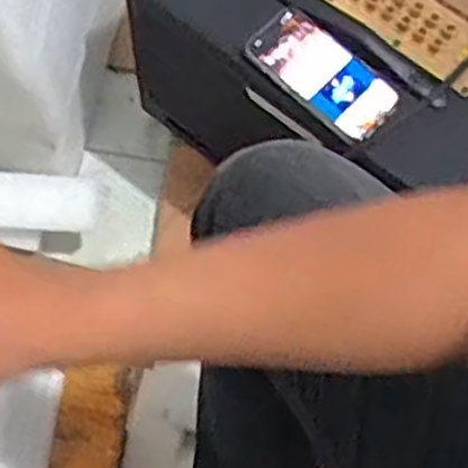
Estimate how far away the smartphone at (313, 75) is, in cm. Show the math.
Edges: (264, 26), (383, 124)
Actual size across the view ~ 16.6 cm
Apparent size = sqrt((383 - 264)**2 + (124 - 26)**2) = 154 px
Focal length ~ 810 px
Depth = focal length * actual size / apparent size = 810 * 16.6 / 154 = 87.3 cm
